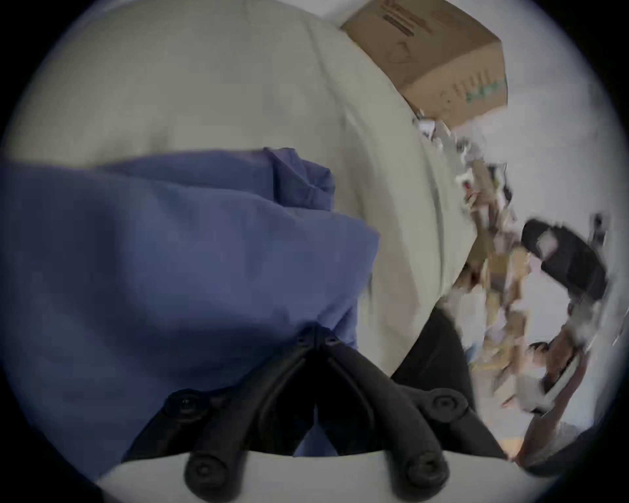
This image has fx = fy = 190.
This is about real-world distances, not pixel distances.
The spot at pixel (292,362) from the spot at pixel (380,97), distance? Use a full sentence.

As the crow flies, the spot at pixel (292,362) to the spot at pixel (380,97) is 13in.

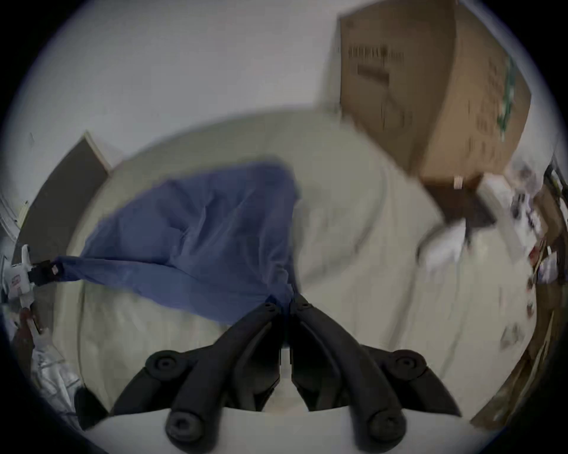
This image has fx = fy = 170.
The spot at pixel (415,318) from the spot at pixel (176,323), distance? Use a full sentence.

As the crow flies, the spot at pixel (415,318) to the spot at pixel (176,323) is 12in.

